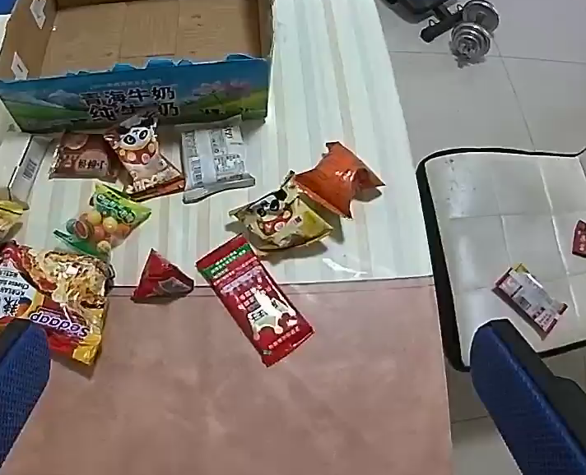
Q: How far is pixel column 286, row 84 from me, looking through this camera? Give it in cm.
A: about 66.3 cm
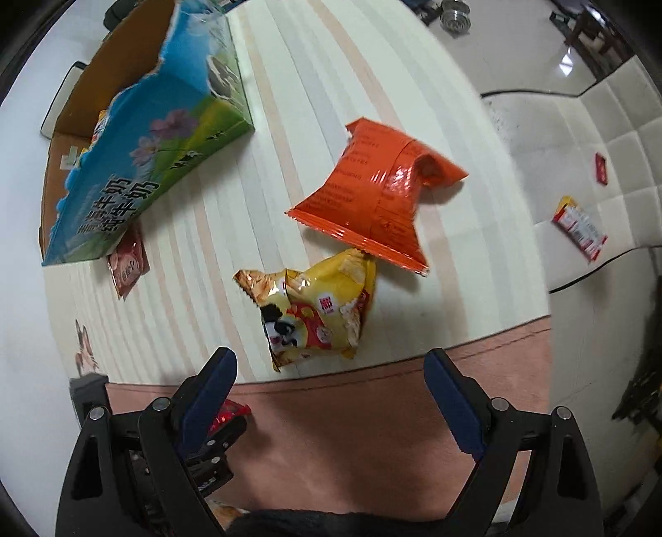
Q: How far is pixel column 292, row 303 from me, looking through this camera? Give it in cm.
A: about 15.0 cm
